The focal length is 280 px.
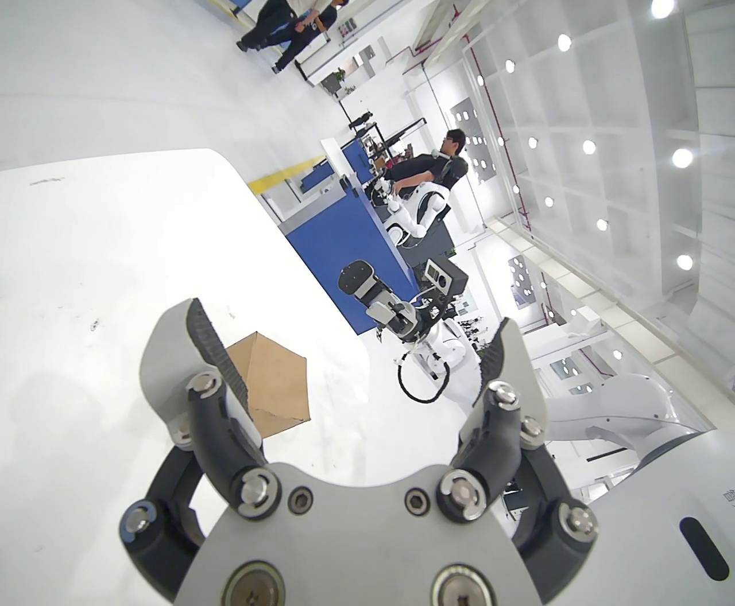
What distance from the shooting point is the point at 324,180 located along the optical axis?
2.912m

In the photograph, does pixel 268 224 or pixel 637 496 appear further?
pixel 268 224

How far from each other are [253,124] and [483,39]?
5.162 meters

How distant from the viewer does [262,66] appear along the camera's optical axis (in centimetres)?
372.4

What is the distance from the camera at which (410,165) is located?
8.057 ft

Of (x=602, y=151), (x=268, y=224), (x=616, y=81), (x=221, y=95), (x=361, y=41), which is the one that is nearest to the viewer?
(x=268, y=224)

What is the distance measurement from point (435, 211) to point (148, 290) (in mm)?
2234

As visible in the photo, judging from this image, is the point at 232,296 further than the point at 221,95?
No

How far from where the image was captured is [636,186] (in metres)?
3.601

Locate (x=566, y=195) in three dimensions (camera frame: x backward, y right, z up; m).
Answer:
(-4.979, 3.925, 2.171)

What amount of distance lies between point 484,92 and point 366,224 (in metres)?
6.360

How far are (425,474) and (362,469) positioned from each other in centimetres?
49.6

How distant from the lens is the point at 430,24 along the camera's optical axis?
4.958 meters

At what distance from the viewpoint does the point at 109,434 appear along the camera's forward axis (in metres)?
0.201

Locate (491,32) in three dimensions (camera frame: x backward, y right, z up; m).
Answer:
(-4.515, 2.388, 4.963)

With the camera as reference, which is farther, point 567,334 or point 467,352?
point 567,334

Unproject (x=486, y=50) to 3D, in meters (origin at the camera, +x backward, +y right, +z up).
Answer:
(-4.844, 2.418, 4.924)

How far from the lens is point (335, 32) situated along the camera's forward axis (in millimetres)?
4645

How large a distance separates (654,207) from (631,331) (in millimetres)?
2127

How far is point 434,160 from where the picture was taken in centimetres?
233.3

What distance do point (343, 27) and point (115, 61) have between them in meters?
5.077

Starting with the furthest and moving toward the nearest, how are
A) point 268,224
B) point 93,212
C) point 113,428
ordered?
point 268,224
point 93,212
point 113,428

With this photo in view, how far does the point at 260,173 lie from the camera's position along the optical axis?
7.542 feet
